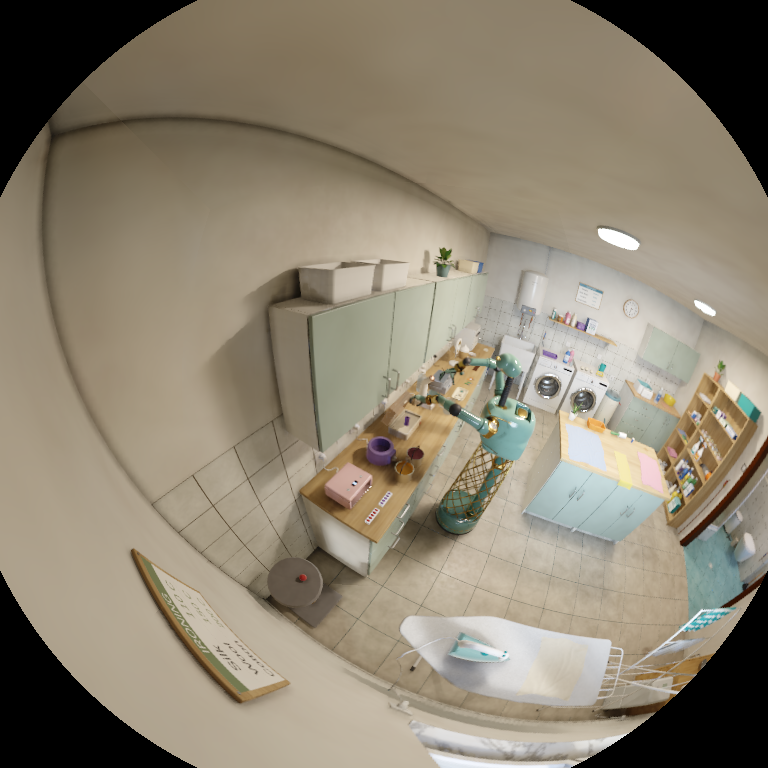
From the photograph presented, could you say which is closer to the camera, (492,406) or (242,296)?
(242,296)

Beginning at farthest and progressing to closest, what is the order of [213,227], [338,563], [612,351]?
[612,351] → [338,563] → [213,227]

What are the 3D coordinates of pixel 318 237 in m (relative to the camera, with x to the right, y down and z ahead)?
(-0.250, -0.559, 0.852)

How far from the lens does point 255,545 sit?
1074 millimetres

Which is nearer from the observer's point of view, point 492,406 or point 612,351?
point 492,406

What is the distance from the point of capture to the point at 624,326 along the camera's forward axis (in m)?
2.753

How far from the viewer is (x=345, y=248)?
3.285 ft

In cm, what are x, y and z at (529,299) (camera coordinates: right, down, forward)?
(212.7, -123.5, 321.0)

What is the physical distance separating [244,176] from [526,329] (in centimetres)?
431.1

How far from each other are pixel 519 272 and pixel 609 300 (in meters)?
1.585

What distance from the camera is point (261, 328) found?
0.798 m

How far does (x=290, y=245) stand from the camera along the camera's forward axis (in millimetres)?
763

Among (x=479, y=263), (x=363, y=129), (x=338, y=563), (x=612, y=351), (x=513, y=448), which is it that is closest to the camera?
(x=363, y=129)

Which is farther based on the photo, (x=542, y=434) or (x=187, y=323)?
(x=542, y=434)

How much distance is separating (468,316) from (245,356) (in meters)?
2.298

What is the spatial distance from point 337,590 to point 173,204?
7.387 ft

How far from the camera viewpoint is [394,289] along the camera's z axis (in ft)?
3.609

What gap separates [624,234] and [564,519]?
2373 millimetres

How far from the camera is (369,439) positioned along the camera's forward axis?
66.88 inches

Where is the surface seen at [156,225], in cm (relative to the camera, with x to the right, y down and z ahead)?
(-55.4, -38.6, 36.3)

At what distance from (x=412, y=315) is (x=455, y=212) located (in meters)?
1.440

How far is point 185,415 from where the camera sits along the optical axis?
62.6 centimetres

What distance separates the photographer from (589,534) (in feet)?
5.674
